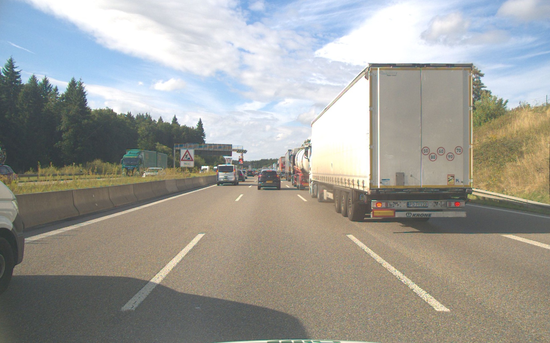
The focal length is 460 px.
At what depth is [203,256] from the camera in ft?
27.0

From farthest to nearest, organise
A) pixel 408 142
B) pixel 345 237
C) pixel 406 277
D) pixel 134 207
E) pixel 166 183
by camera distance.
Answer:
1. pixel 166 183
2. pixel 134 207
3. pixel 408 142
4. pixel 345 237
5. pixel 406 277

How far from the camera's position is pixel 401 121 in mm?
11174

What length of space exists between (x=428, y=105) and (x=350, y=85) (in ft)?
10.4

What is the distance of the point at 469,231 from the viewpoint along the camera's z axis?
38.4 feet

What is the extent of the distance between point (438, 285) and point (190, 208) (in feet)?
45.1

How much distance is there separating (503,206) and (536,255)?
1236 cm

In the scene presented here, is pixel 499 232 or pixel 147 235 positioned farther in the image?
pixel 499 232

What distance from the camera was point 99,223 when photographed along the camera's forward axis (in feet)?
43.2

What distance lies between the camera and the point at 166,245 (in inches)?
367

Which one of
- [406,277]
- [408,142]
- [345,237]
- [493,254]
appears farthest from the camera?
[408,142]

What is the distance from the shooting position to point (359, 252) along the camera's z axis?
8.69 meters

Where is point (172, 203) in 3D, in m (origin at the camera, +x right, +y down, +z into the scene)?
(-4.97, 1.52, 21.44)

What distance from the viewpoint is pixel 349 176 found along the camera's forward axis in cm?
1386

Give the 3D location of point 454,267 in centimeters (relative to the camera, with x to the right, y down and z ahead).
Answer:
(281, 151, 742)

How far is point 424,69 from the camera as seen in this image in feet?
37.0

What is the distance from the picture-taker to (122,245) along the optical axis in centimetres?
933

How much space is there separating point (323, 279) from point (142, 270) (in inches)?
109

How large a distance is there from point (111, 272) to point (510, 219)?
40.5 feet

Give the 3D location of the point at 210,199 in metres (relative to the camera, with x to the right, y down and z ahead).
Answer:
(-3.51, 1.52, 23.54)

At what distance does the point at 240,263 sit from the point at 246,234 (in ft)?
10.5

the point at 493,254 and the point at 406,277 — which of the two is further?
the point at 493,254

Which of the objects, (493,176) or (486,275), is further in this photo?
(493,176)
